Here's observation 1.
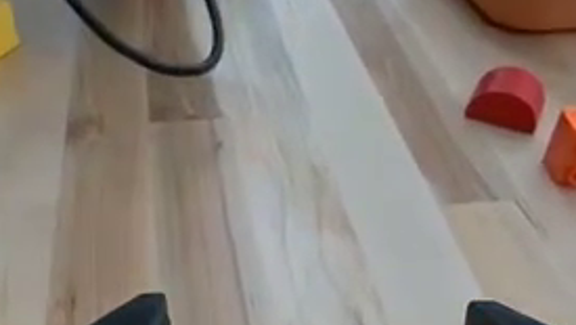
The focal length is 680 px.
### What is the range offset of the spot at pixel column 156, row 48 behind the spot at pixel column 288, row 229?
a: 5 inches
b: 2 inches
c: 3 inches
a

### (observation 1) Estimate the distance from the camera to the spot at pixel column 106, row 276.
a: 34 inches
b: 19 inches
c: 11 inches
c

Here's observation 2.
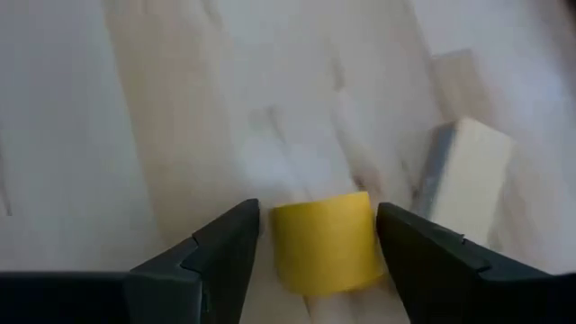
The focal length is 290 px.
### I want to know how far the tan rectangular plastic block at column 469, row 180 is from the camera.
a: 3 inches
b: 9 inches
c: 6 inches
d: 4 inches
d

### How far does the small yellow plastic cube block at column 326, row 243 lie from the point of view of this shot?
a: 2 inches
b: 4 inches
b

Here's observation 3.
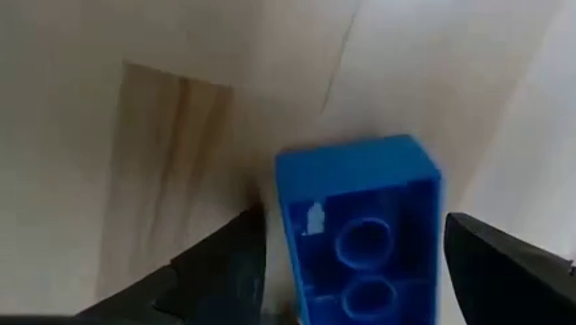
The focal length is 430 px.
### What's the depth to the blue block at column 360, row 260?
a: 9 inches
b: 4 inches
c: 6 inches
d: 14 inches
b

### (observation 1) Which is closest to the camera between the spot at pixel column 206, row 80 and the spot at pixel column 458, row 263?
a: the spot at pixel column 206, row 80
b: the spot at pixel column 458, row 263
b

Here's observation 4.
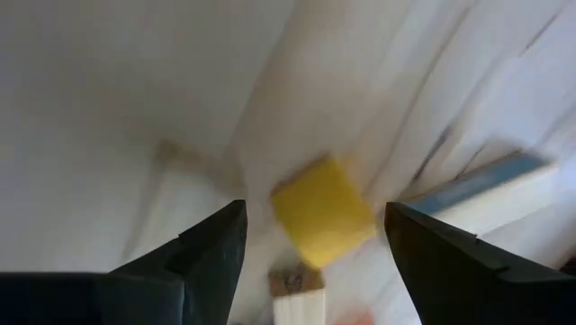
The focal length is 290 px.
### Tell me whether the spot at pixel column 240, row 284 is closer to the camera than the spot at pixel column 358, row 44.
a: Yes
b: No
b

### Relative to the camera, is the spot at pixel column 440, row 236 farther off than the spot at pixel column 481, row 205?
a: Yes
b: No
b

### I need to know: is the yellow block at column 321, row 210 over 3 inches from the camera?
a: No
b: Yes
b

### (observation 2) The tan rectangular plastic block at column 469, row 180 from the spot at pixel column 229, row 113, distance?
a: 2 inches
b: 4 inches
b

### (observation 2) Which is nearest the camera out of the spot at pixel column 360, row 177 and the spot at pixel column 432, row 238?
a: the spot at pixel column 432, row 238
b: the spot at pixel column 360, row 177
a

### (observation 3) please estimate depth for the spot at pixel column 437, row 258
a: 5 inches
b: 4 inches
b

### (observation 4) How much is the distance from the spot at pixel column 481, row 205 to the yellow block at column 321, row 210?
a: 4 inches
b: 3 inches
b

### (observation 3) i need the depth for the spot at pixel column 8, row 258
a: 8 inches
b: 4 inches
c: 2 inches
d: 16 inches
b

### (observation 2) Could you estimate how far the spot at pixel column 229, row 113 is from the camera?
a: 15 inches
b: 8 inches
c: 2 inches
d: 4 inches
d

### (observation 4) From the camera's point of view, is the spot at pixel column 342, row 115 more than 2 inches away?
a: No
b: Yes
b

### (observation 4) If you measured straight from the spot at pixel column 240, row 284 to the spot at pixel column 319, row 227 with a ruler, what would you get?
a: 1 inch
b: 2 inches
b

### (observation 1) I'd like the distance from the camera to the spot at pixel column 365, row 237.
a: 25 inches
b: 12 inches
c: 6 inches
b

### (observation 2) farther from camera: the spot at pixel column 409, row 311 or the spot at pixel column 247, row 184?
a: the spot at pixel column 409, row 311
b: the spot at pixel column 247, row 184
b

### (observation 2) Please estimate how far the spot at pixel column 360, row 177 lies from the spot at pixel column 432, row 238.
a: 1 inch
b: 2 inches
b

